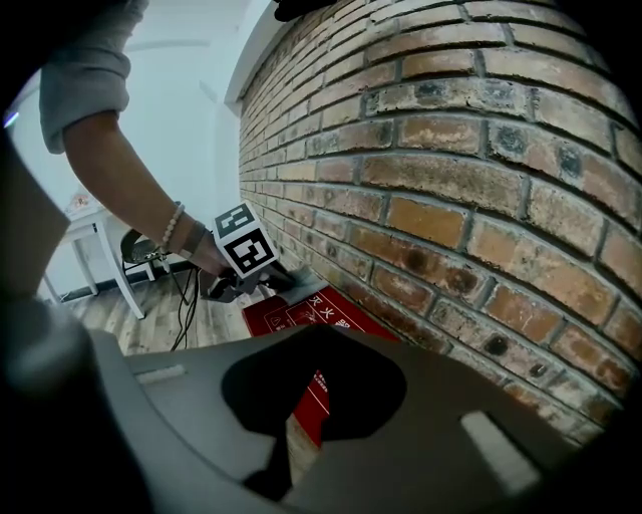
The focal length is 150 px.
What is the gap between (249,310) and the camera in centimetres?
27.3

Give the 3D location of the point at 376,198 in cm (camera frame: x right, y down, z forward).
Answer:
(9.1, -9.1, 23.5)

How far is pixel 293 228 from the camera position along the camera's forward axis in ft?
1.586

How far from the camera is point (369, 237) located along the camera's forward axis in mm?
264

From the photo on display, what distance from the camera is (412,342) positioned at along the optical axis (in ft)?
0.738

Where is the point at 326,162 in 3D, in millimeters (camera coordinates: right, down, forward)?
(11, -201, 305)

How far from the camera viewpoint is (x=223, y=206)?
1.100m

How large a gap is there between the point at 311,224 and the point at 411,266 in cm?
26.6

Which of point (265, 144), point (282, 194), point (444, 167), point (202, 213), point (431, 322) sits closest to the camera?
point (444, 167)

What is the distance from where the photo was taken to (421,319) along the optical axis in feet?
0.685

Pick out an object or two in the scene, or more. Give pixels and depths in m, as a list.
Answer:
- box (319,313): 0.274 m

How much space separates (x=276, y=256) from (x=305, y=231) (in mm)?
223

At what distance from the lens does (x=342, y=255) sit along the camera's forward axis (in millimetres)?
329

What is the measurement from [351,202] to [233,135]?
50.89 inches

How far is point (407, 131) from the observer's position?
0.164m

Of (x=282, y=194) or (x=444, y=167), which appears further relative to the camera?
(x=282, y=194)

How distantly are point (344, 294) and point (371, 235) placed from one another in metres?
0.162

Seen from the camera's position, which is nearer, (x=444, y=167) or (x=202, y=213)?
(x=444, y=167)
